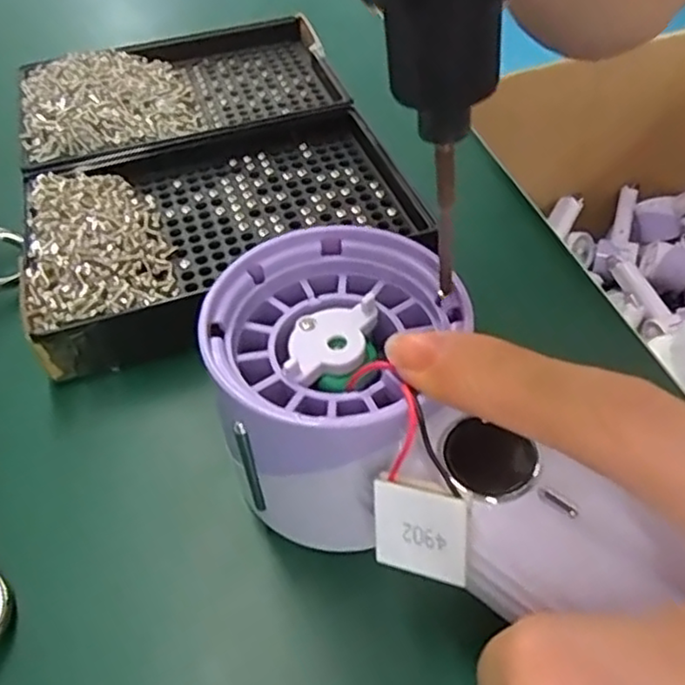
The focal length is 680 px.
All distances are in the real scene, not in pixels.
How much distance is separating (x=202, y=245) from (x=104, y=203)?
1.58 inches

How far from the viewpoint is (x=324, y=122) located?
0.282 meters

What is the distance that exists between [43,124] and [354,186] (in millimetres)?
127

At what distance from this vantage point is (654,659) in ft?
0.330

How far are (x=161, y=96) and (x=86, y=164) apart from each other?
0.060 meters

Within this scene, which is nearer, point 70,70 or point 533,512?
point 533,512

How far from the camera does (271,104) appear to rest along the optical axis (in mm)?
304

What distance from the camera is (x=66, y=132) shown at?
265 mm

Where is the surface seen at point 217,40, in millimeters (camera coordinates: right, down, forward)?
(-62, -149, 333)

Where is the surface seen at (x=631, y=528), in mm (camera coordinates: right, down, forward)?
(57, 37, 135)

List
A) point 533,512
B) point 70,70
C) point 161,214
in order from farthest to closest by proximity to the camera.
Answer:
point 70,70 > point 161,214 > point 533,512

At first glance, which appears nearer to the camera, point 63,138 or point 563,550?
point 563,550

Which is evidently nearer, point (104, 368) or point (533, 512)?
point (533, 512)

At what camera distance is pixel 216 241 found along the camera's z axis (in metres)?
0.242

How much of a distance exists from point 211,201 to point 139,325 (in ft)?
0.221

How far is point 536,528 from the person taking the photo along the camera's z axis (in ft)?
0.457

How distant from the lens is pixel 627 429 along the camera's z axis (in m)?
0.121

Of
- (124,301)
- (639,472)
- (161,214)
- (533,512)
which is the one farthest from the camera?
(161,214)

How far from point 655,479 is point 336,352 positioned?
75 mm

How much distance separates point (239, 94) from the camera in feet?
1.016

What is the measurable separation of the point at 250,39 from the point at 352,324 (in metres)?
0.229

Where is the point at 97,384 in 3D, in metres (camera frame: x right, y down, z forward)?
(-0.080, 0.014, 0.224)

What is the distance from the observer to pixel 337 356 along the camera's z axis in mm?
162
